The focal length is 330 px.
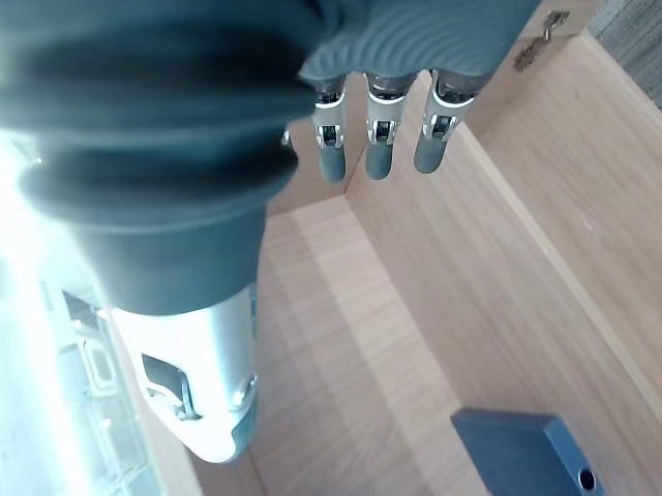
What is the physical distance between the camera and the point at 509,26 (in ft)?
0.236

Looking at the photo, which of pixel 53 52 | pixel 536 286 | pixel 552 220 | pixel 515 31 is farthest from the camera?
pixel 552 220

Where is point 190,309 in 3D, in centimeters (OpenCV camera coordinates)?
(-3.3, 1.2, 8.5)

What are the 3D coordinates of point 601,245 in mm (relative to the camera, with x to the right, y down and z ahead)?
(383, -27, 435)

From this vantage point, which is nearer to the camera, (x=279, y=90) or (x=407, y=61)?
(x=279, y=90)

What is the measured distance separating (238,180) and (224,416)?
0.092m

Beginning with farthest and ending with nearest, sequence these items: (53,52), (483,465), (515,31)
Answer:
(483,465)
(515,31)
(53,52)

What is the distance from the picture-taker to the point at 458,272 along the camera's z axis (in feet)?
1.151

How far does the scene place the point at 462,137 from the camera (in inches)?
11.53

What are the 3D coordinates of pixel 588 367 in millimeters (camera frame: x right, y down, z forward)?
(216, 81, 258)

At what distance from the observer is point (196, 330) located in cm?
9.0

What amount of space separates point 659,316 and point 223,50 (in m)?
0.585

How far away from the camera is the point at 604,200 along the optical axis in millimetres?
418

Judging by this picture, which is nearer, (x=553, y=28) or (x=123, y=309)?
(x=123, y=309)

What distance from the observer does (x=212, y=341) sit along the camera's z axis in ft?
0.310

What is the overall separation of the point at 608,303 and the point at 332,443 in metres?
0.424

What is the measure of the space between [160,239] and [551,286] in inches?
11.83

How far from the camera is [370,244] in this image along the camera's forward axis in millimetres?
489

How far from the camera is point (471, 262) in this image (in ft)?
1.088

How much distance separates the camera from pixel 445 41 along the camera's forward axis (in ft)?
0.240

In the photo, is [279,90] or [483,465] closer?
[279,90]

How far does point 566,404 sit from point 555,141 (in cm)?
35.7

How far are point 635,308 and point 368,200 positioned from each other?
0.378 metres
